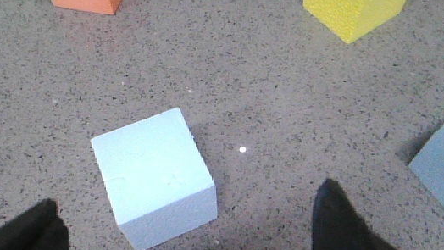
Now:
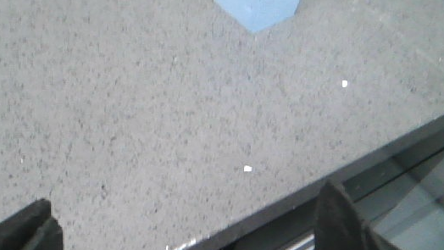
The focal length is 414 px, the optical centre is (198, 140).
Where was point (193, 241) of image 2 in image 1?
out of view
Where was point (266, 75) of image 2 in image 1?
out of view
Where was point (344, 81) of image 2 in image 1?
out of view
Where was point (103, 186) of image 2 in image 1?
out of view
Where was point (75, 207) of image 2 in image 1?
out of view
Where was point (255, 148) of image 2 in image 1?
out of view
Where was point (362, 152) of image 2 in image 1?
out of view
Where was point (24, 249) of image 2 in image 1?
on the gripper
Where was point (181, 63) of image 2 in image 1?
out of view
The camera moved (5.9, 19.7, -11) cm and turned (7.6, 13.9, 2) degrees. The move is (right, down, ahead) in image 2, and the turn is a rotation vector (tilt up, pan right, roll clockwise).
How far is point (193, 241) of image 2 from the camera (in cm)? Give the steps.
Same point in image 1: out of view, so can't triangulate
Estimated depth ≈ 26.9 cm
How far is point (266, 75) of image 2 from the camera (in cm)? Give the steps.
Same point in image 1: out of view, so can't triangulate
Estimated depth ≈ 37.2 cm
